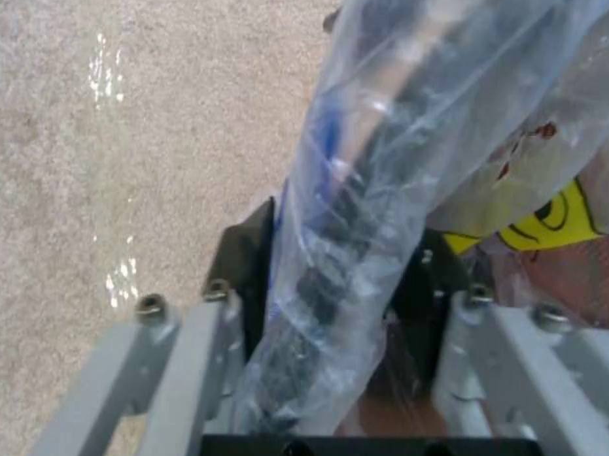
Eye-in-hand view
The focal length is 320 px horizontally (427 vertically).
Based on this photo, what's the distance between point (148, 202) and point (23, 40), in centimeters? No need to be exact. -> It's about 16cm.
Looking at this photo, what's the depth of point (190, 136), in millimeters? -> It's 310mm away.
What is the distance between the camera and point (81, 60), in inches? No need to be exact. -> About 12in from the camera.
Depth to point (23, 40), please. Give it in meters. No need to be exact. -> 0.30m.
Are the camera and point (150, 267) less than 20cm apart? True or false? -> false
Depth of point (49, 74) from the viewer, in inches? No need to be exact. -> Depth: 12in.
